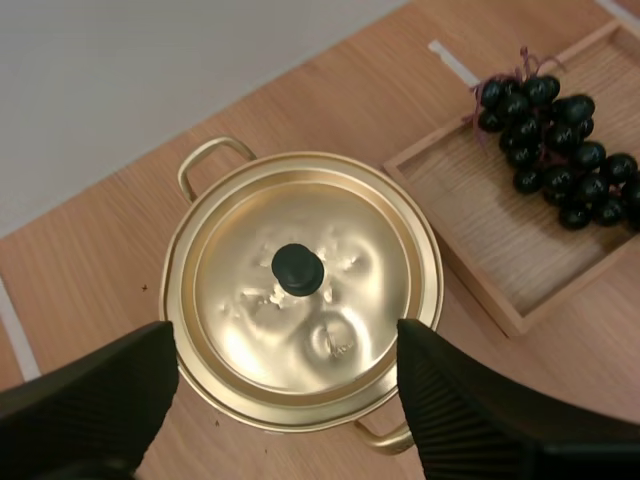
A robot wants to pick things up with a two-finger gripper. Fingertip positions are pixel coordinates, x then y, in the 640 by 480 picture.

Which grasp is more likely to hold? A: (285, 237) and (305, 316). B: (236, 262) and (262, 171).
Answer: A

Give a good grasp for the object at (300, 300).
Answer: [[296, 328], [314, 226]]

